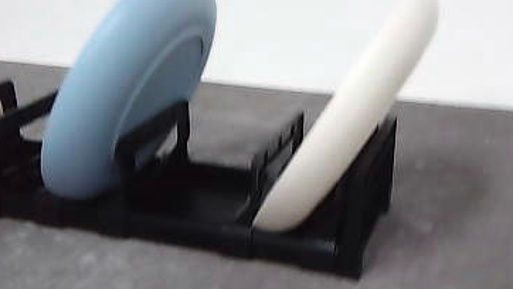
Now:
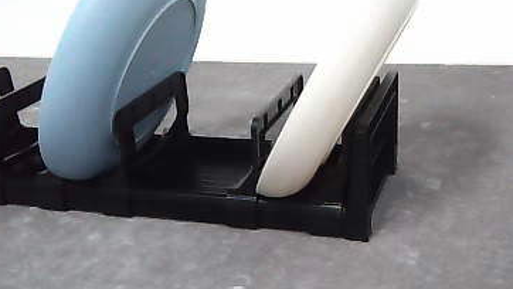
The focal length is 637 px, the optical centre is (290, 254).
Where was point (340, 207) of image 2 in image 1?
[334, 244]
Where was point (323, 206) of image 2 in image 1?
[317, 241]
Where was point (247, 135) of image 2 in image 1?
[246, 165]
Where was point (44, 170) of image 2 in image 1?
[43, 188]
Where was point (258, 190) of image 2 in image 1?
[255, 224]
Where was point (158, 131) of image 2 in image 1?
[157, 153]
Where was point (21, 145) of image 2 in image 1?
[22, 158]
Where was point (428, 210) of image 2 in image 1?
[419, 252]
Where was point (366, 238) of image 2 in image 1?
[357, 277]
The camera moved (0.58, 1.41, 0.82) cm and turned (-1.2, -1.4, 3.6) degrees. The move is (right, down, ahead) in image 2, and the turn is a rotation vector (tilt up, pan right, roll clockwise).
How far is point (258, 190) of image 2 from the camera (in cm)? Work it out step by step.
In image 1: (255, 224)
Lens distortion: small
With the camera's turn undone = (255, 224) rotated by (1.2, 1.4, -3.6) degrees = (268, 212)
Shift in y = 212 - 190 = 22 px
Pixels from centre = 212 - 254 = -42 px
Depth = (focal length * move down - pixels from centre * move ahead) / shift = (637 * 1.41 - (-42) * 0.82) / 22 = (898.17 - (-34.44)) / 22 = 932.61 / 22 = 42.4 cm
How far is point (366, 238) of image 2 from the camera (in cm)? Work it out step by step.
In image 1: (357, 277)
Lens distortion: small
With the camera's turn undone = (357, 277) rotated by (1.2, 1.4, -3.6) degrees = (374, 259)
Shift in y = 259 - 238 = 21 px
Pixels from centre = 259 - 254 = 5 px
Depth = (focal length * move down - pixels from centre * move ahead) / shift = (637 * 1.41 - 5 * 0.82) / 21 = (898.17 - 4.1) / 21 = 894.07 / 21 = 42.6 cm
